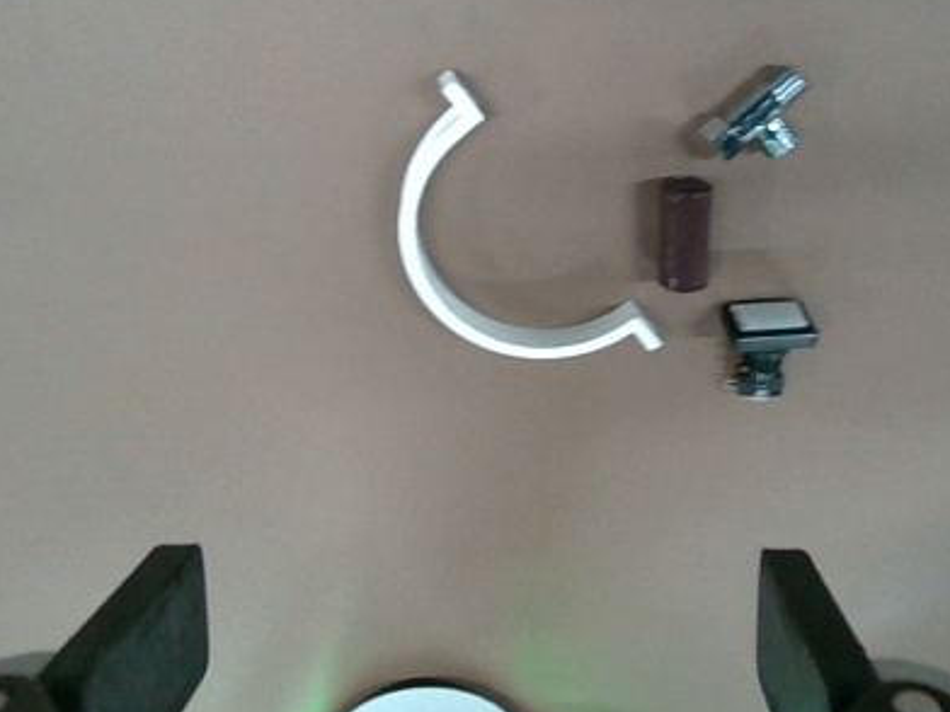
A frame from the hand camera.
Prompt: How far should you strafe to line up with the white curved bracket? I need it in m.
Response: Roughly 0.060 m right.

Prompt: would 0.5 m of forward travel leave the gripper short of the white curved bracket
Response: no

